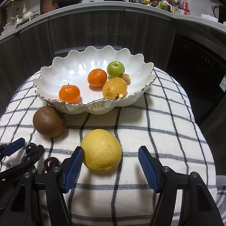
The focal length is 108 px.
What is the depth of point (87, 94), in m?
0.242
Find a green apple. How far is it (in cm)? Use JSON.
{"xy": [115, 68], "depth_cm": 24.5}
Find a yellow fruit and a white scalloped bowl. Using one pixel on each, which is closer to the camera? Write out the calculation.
Yellow fruit: at (115, 88), depth: about 20.1 cm
White scalloped bowl: at (74, 59), depth: about 29.3 cm
Compare the depths: 20.1 < 29.3
Answer: yellow fruit
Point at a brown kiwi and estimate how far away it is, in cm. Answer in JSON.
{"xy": [49, 121], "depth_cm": 15.1}
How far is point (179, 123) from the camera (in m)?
0.203
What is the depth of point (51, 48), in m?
0.664
